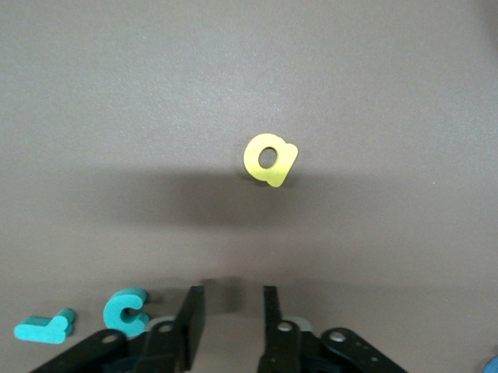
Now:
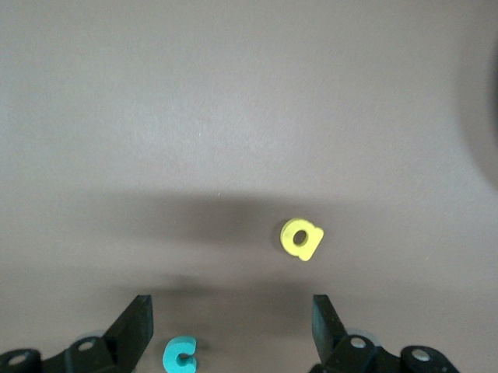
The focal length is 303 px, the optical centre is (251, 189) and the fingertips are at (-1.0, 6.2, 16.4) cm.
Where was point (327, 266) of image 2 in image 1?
[306, 195]
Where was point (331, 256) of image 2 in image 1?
[310, 182]
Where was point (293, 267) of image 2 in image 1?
[262, 197]
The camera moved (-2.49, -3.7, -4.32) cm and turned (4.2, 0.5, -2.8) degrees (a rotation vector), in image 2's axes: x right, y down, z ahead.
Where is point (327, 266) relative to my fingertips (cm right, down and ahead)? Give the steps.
In image 1: (306, 195)
Lens distortion: small
Corrected for the turn = (306, 195) rotated by (-4.2, -0.5, 2.8) degrees = (303, 220)
Disparity in y = 220 − 266 = -46 px
Pixels from centre = 220 − 189 = 31 px
Depth = (focal length × move down − pixels from centre × move ahead) / disparity = (303 × (-3.7) − 31 × (-4.32)) / (-46) = (-1121.1 − (-133.92)) / (-46) = -987.18 / (-46) = 21.5 cm
Right of the camera = (x − centre x) × depth / focal length = (327 − 251) × 21.5 / 303 = 5.4 cm
Down from the camera = (y − centre y) × depth / focal length = (266 − 189) × 21.5 / 303 = 5.5 cm
Offset = (right, down, depth) − fingertips = (5.4, 5.5, 21.5) − (-1.0, 6.2, 16.4) = (6.4, -0.7, 5.1) cm
Would closing now pinch that exact spot? no
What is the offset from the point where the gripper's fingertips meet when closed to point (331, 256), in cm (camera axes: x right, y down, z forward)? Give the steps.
In image 1: (310, 182)
Lens distortion: small
Corrected for the turn = (310, 182) rotated by (-4.2, -0.5, 2.8) degrees = (307, 207)
Disparity in y = 207 − 256 = -49 px
Pixels from centre = 207 − 189 = 18 px
Depth = (focal length × move down − pixels from centre × move ahead) / disparity = (303 × (-3.7) − 18 × (-4.32)) / (-49) = (-1121.1 − (-77.76)) / (-49) = -1043.34 / (-49) = 21.3 cm
Right of the camera = (x − centre x) × depth / focal length = (331 − 251) × 21.3 / 303 = 5.6 cm
Down from the camera = (y − centre y) × depth / focal length = (256 − 189) × 21.3 / 303 = 4.7 cm
Offset = (right, down, depth) − fingertips = (5.6, 4.7, 21.3) − (-1.0, 6.2, 16.4) = (6.6, -1.5, 4.9) cm
Would closing now pinch that exact spot? no
